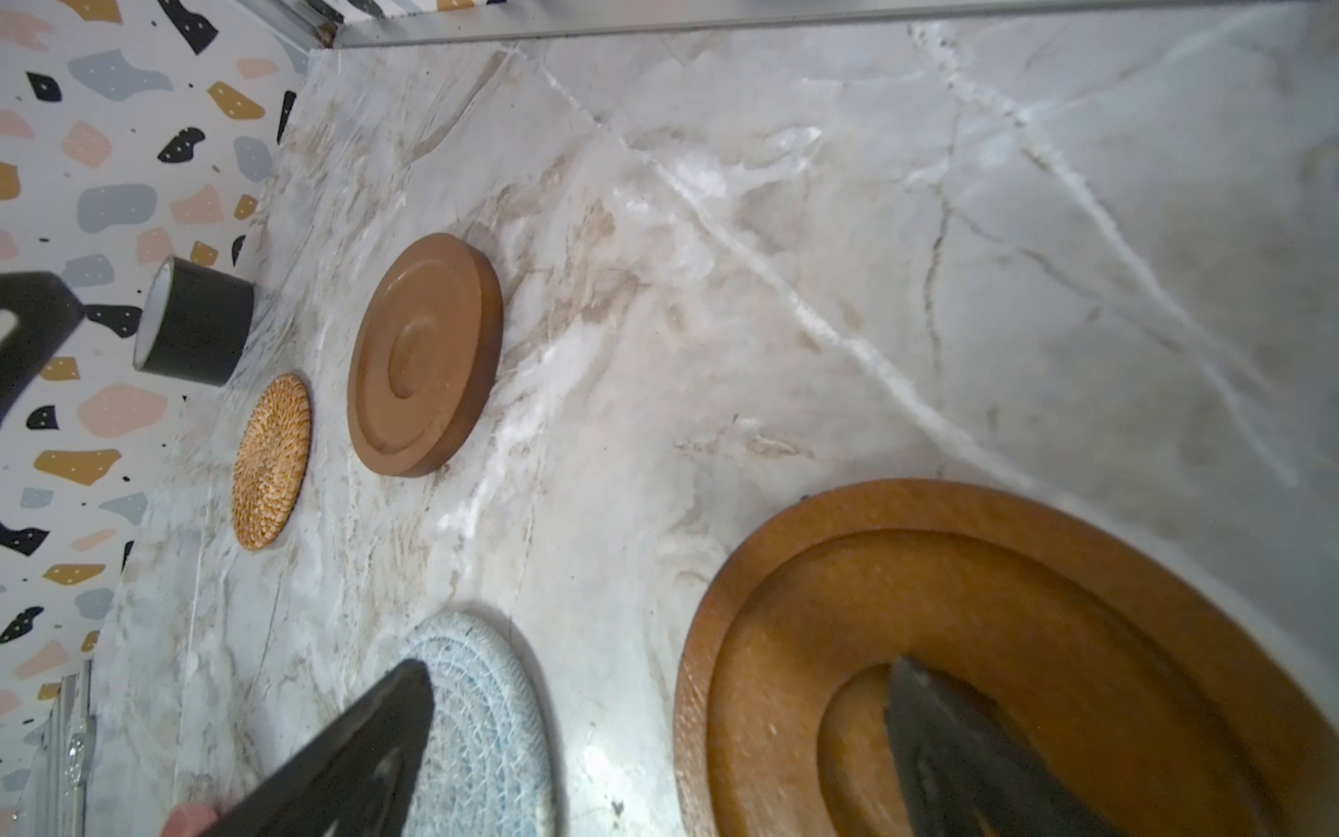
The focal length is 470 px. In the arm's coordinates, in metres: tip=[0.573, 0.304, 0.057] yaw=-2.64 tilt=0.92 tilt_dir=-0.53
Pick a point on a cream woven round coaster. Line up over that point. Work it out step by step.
Cream woven round coaster: pixel (267, 472)
Going straight down, the gripper lands at: (708, 663)
Offset right in the image ~ -0.317 m
Offset up in the image ~ 0.076 m
Image right, in the arm's axes = (cos(yaw), sin(yaw)) = (cos(-2.64), sin(-2.64)) = (-0.877, -0.481)
Image up, in the arm's axes = (-sin(yaw), cos(yaw)) = (0.481, -0.877)
Move = offset right * image right + offset up * image up = -0.317 * (-0.877, -0.481) + 0.076 * (0.481, -0.877) = (0.315, 0.086) m
Goal = tip + move = (0.573, 0.304) + (0.315, 0.086) = (0.888, 0.390) m
Distance to move = sqrt(0.315**2 + 0.086**2) = 0.327 m
Lined up to begin with (within 0.02 m)? 0.327 >= 0.02, so no
